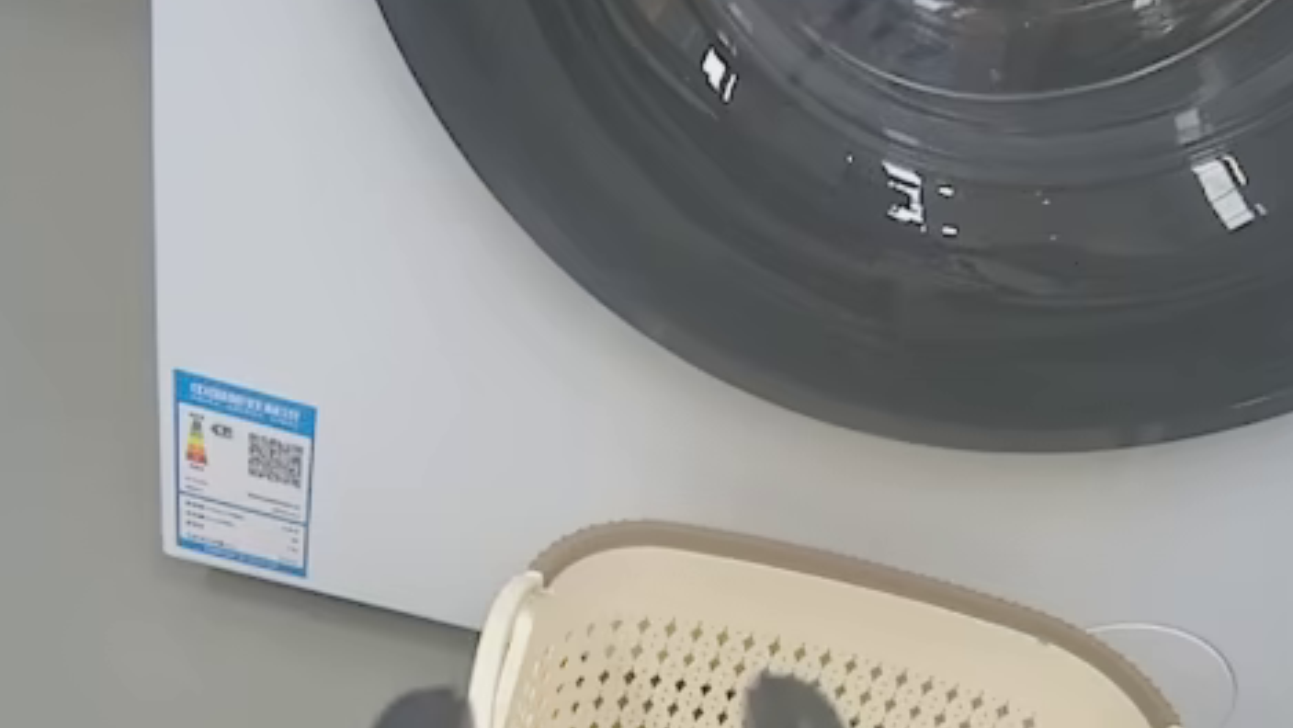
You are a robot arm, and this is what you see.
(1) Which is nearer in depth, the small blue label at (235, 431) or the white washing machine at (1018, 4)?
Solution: the white washing machine
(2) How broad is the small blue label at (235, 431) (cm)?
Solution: around 6.5 centimeters
